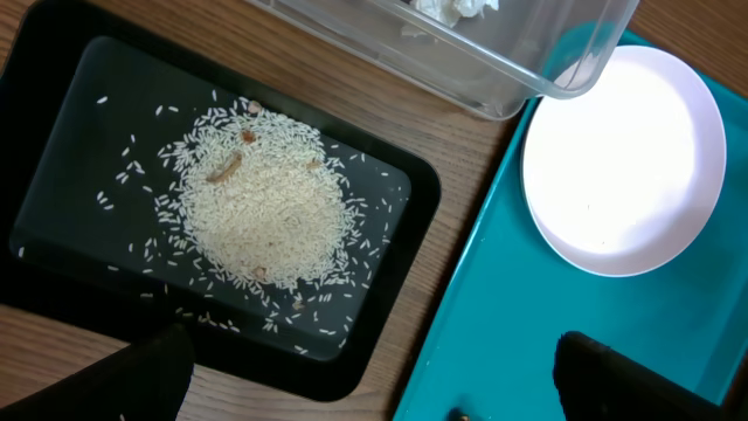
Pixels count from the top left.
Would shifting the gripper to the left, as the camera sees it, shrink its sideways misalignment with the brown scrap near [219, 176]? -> yes
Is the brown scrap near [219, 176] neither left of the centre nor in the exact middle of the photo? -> no
